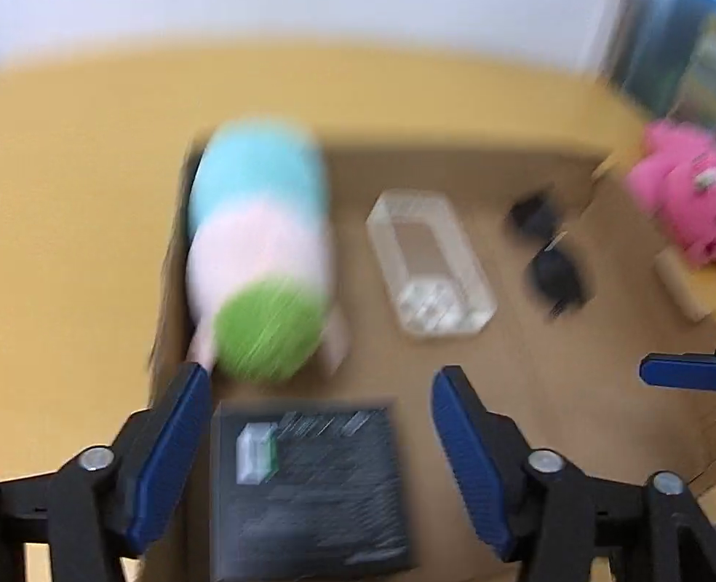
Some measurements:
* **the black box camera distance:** 20.7 cm
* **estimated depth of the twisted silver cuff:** Not found
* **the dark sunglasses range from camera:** 37.3 cm
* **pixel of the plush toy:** x=260, y=257
